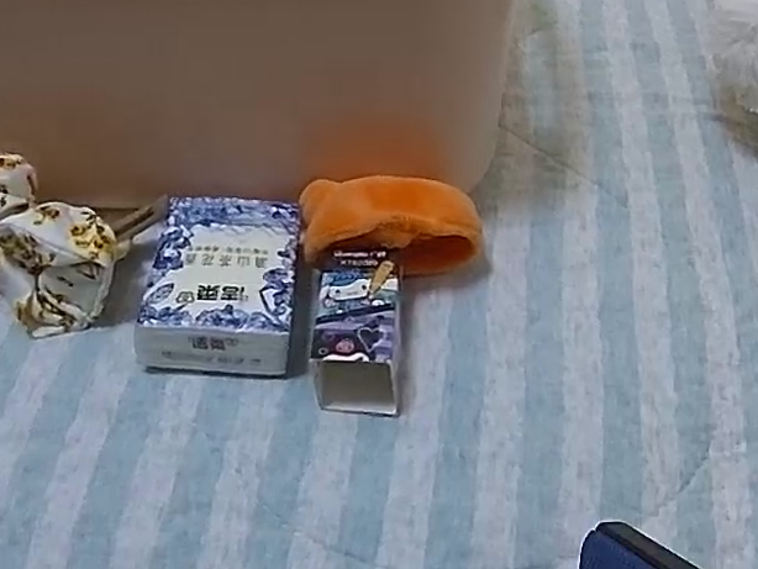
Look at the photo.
Q1. Taking the box at (217,305) as the fixed target, in which direction, right or left, must the orange plush cloth at (424,222) travel within the frame?
A: right
B: left
A1. B

Q2. Is the box at (217,305) too wide to go between the gripper's fingers at their full opening of 100 mm?
A: Yes
B: No
A2. B

